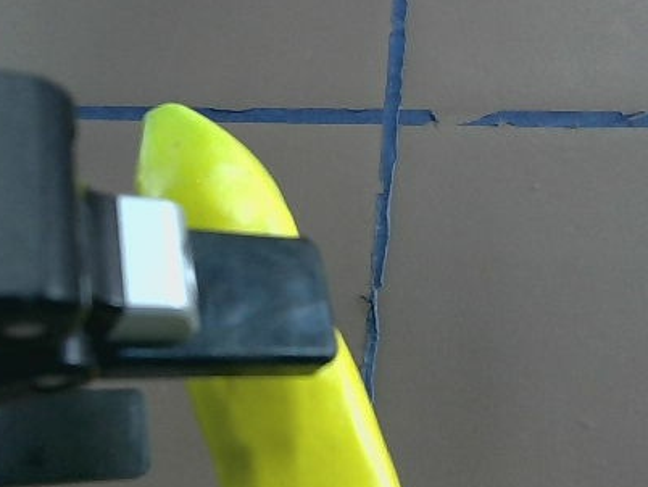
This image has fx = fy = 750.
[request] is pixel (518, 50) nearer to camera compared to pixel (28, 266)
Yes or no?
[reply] No.
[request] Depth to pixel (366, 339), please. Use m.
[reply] 0.405 metres.
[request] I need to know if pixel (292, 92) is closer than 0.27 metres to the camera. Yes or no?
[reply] No.
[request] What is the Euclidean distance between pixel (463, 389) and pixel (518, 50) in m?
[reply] 0.197 metres.
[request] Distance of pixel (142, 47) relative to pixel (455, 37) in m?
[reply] 0.199 metres.
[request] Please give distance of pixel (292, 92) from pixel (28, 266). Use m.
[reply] 0.401 metres.
